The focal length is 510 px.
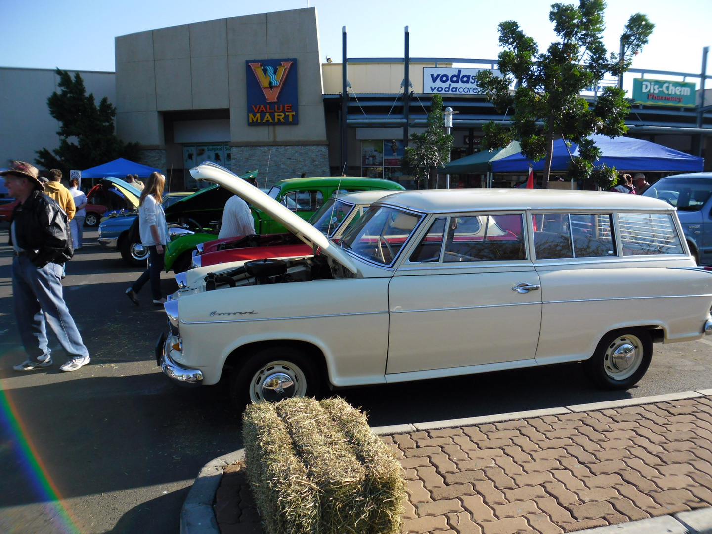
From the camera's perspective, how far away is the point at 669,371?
5188mm

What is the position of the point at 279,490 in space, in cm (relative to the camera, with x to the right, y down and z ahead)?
(-34, 100, 229)

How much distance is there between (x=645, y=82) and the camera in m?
24.2

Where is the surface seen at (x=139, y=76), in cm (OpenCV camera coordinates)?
(-1076, -948, 2539)

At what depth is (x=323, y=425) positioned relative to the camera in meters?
2.81

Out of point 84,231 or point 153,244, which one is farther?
point 84,231

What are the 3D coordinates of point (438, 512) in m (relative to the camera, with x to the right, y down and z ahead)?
(0.43, 1.28, 2.66)

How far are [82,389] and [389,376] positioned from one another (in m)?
2.85

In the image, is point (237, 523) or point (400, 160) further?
point (400, 160)

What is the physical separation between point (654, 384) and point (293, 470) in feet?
12.8

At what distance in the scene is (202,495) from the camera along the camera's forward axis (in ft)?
9.43

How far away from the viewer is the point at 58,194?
8367 mm

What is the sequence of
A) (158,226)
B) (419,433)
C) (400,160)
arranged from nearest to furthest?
(419,433), (158,226), (400,160)

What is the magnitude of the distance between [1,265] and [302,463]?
11.5 metres

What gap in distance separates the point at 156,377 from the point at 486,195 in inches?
138

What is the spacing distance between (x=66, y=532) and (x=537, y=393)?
368 cm

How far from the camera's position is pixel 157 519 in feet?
9.41

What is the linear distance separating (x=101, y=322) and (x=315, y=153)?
747 inches

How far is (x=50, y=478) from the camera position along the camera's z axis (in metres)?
3.25

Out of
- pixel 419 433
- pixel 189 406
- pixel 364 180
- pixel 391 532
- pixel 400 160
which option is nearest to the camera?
pixel 391 532

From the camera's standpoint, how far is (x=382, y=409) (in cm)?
422

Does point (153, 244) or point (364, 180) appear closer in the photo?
point (153, 244)

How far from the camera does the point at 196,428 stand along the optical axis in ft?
12.8
